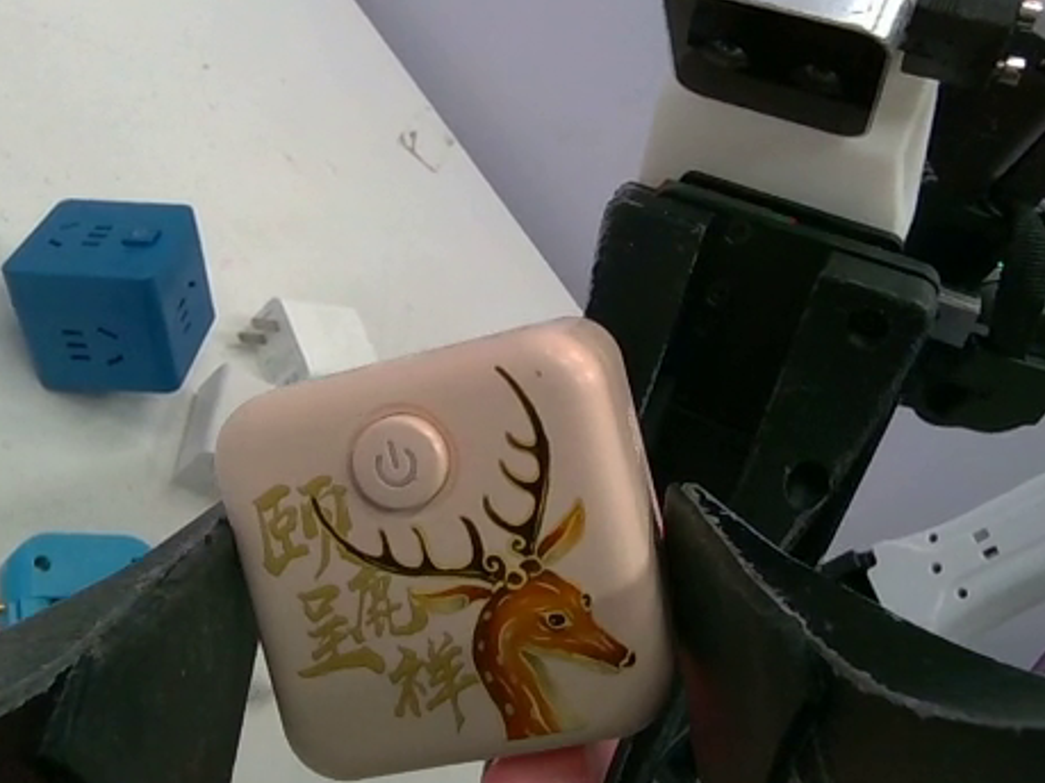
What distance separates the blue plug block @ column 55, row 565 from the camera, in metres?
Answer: 0.313 metres
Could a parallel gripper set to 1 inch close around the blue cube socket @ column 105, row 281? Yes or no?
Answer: no
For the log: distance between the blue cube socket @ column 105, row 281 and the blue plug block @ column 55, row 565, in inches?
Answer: 4.2 inches
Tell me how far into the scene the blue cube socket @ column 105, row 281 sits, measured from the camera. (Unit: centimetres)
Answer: 33.5 centimetres
